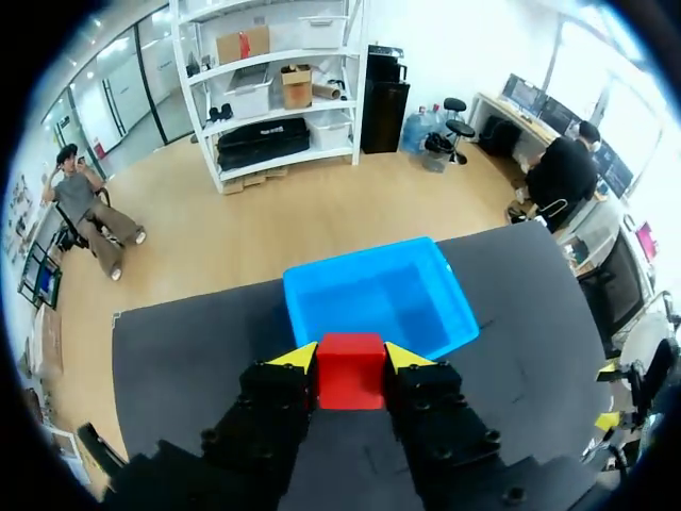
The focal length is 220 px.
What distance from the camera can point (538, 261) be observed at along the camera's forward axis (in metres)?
0.42

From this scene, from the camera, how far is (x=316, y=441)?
22.9cm

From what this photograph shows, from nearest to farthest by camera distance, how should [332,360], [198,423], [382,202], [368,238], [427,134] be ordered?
[332,360] < [198,423] < [368,238] < [382,202] < [427,134]

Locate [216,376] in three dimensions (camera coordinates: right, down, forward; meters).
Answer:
(-0.203, 0.175, 0.261)

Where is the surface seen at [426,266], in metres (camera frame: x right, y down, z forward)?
(0.122, 0.010, 0.350)

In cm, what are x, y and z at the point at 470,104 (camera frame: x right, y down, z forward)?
(128.6, -166.7, 171.3)

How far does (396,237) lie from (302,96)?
3.500 ft

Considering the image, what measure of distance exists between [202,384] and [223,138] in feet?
5.47

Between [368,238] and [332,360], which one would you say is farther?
[368,238]

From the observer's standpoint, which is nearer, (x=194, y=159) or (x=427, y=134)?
(x=427, y=134)

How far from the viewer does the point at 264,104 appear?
1039mm

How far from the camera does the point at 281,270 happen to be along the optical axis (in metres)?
1.20

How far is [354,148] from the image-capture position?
1.59 m

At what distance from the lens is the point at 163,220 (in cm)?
135.9

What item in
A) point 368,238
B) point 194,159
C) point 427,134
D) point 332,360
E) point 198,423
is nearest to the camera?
point 332,360

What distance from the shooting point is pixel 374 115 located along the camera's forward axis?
1.48 meters

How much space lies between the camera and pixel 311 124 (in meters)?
1.40

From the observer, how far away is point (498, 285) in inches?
14.77

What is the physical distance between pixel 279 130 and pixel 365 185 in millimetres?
793

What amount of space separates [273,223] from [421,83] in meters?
1.75

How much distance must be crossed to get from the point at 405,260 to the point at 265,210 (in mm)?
1311

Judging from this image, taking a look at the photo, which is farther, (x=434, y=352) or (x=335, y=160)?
(x=335, y=160)

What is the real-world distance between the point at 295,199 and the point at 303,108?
636 mm
